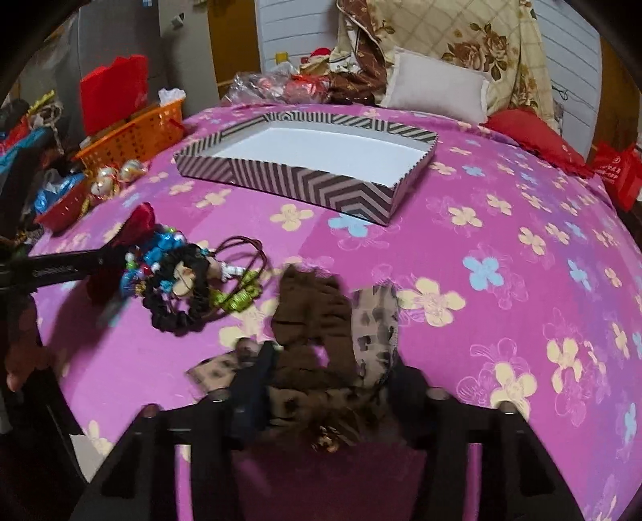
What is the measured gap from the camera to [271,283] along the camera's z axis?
0.16 m

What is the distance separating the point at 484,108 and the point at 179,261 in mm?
1067

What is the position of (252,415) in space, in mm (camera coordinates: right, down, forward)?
(-23, 42, 70)

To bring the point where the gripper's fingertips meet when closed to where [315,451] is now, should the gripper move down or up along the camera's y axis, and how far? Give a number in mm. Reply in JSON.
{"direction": "down", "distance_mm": 41}

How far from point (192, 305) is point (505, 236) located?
10.61 inches

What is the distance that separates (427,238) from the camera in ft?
0.61

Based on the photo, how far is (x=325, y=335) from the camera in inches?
5.04

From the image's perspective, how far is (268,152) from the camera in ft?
1.07

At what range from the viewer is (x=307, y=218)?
21.0 cm

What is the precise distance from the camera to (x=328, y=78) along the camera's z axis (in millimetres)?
754

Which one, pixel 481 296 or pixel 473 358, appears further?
pixel 481 296

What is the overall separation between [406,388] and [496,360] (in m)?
0.08

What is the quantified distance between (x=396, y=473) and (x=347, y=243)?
156 millimetres

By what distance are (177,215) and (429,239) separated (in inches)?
10.18

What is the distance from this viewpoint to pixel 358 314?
133mm

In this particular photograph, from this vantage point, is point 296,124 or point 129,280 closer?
point 129,280

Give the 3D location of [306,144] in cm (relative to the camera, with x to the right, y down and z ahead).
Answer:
(-2.6, -21.8, 33.9)

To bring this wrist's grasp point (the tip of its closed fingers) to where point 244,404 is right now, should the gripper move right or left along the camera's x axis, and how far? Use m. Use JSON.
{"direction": "left", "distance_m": 0.027}

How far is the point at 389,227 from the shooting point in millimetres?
197

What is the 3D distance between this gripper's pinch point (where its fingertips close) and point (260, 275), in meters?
0.07

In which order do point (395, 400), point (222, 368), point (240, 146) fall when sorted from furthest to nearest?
point (240, 146)
point (222, 368)
point (395, 400)

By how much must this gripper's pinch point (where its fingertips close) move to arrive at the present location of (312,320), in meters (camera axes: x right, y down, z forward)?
(-0.007, -0.017, 0.006)

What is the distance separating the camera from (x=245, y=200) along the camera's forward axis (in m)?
0.24

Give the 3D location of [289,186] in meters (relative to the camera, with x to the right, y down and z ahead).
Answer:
(-0.031, -0.093, 0.218)

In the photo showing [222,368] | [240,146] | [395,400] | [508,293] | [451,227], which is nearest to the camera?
[395,400]

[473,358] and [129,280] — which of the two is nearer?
[473,358]

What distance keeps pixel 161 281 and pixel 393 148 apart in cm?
34.6
